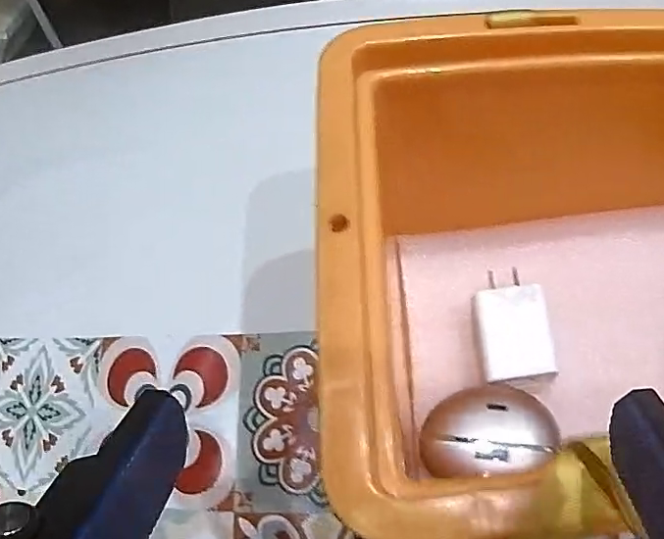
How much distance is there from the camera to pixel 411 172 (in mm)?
288

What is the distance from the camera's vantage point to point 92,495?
7.5 cm

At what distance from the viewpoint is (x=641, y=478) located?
8.4 centimetres

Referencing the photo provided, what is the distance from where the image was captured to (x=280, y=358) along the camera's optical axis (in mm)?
328

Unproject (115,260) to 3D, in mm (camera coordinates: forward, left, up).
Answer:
(380, 143, 5)

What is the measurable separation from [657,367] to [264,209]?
25.0cm

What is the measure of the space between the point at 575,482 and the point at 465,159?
0.180m

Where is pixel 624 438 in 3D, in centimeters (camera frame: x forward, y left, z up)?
(9.3, -5.0, -3.0)

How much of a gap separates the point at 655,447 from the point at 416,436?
0.668 ft

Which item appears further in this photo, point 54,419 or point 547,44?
point 54,419

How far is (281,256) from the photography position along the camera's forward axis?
1.180 ft

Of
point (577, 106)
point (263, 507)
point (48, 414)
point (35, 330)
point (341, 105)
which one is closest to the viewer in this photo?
point (341, 105)

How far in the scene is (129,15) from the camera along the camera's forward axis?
106.4 cm

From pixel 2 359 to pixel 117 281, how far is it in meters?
0.100

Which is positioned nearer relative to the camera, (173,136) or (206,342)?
(206,342)

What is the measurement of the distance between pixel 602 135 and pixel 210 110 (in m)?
0.285

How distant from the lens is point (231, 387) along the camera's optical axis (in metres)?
0.324

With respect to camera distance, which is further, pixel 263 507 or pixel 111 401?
pixel 111 401

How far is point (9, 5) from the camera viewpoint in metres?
1.086

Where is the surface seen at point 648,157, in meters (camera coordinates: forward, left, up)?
(0.276, -0.162, 0.057)

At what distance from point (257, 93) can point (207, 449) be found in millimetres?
258

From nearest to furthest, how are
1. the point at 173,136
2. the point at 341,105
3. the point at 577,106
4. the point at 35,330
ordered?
the point at 341,105
the point at 577,106
the point at 35,330
the point at 173,136

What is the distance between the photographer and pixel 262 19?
0.479 metres
